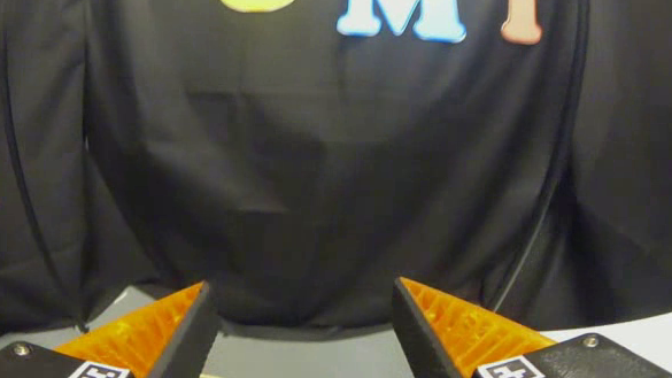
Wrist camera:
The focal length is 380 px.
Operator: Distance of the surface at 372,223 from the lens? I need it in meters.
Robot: 1.068 m.
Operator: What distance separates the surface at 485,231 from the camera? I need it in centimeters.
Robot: 112.2 cm.
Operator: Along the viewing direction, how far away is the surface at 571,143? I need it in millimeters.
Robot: 904 mm.
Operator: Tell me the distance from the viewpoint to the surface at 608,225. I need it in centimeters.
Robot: 78.6 cm.
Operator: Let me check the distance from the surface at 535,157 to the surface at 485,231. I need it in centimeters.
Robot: 30.4 cm.
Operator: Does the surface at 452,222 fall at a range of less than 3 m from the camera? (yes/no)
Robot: Yes.
